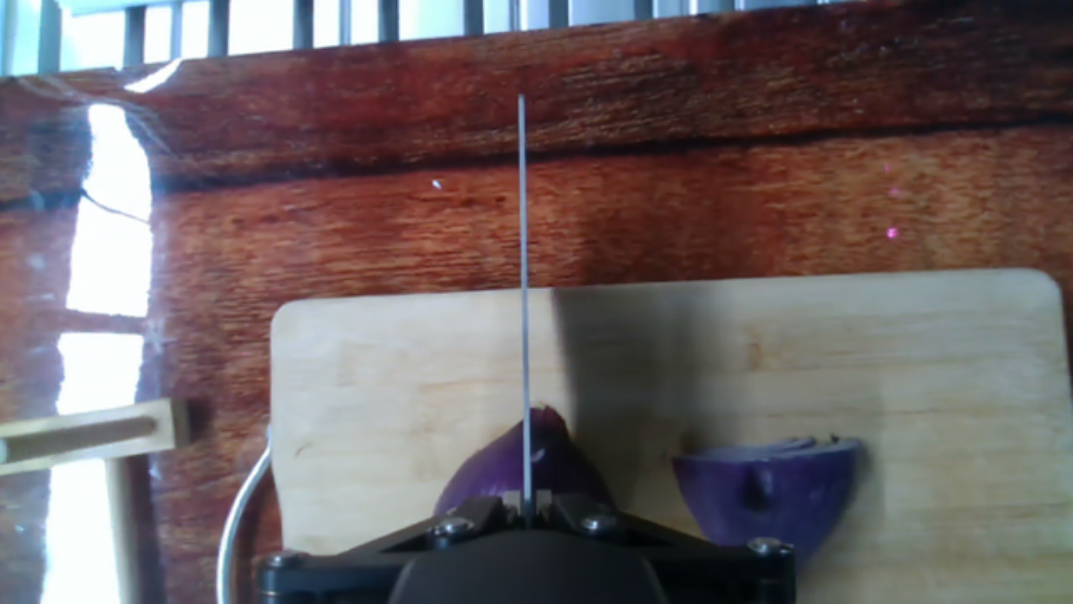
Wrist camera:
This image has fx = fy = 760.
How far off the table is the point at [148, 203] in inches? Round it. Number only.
0
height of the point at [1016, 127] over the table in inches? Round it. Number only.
0
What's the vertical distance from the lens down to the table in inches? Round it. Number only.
13
